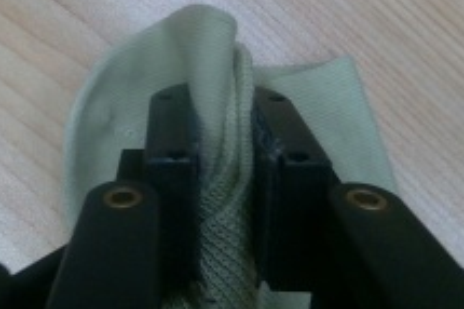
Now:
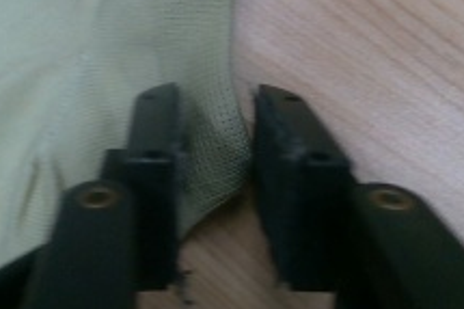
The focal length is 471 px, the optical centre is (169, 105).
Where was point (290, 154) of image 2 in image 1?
on the gripper
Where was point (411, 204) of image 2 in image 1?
on the gripper
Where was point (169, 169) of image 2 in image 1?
on the gripper
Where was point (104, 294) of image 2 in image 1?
on the gripper
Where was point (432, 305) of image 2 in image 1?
on the gripper
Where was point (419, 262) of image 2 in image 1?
on the gripper
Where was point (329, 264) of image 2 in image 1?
on the gripper
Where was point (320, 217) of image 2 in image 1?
on the gripper
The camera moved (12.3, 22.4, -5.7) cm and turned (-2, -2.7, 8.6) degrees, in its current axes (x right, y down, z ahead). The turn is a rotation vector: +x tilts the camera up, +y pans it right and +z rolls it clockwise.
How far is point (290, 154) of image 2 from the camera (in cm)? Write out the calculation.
Match in image 1: it moves with the camera, so can't triangulate
Depth ≈ 7.5 cm
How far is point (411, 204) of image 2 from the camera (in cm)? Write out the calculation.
Match in image 1: it moves with the camera, so can't triangulate
Depth ≈ 6.7 cm
